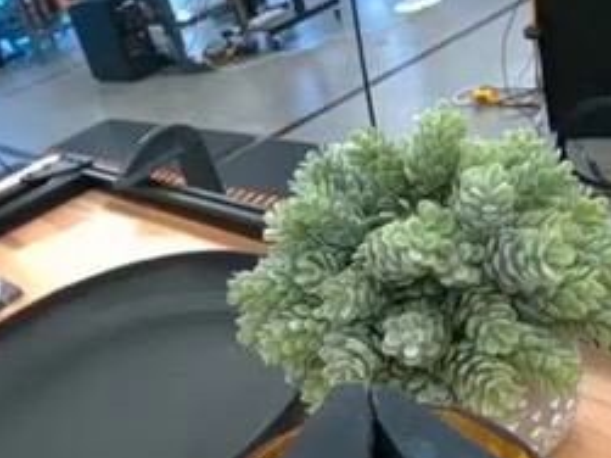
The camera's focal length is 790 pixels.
Quick one: depth of the spot at (424,8)? Answer: 510.4 cm
Range to the spot at (471,364)? Answer: 26.8 cm
distance from the spot at (400,334) to the spot at (18,349)? Answer: 31.8 cm
Tell me how far it is between the spot at (527,320) and the spot at (556,115). Answer: 255.3 cm
depth of the spot at (298,320) Answer: 29.3 cm
Can you estimate how far the spot at (471,364) is from the spot at (298,320)? Answer: 6.6 cm
